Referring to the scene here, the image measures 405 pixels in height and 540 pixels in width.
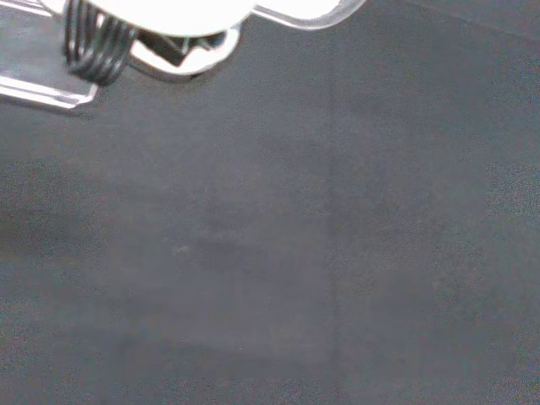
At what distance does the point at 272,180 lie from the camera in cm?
37.4

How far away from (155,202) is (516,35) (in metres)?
0.479

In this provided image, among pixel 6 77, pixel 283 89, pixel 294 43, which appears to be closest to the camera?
pixel 6 77

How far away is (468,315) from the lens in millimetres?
353

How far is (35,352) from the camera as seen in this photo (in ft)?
0.873

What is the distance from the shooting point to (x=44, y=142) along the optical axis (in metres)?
0.340

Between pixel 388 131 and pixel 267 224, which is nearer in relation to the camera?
pixel 267 224

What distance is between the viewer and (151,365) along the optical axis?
0.277m

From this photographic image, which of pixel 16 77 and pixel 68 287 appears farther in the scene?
pixel 16 77

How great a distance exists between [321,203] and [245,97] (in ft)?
0.368

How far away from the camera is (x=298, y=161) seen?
392mm

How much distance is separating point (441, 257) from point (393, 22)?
283 mm

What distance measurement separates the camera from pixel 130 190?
33.7cm

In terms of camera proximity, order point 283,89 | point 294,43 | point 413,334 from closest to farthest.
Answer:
point 413,334
point 283,89
point 294,43

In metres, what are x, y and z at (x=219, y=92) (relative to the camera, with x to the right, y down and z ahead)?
(-0.042, -0.089, 0.412)

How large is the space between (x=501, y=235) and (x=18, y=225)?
342mm

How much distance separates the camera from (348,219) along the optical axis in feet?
1.221

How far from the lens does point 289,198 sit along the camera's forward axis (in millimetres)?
369

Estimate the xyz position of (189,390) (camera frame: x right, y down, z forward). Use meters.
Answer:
(-0.044, 0.099, 0.275)

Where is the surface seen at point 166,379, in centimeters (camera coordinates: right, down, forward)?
(-5.6, 9.4, 27.5)

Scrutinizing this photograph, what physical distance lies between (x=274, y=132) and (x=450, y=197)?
0.491 ft

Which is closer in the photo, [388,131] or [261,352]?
[261,352]

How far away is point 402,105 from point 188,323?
28.4 centimetres
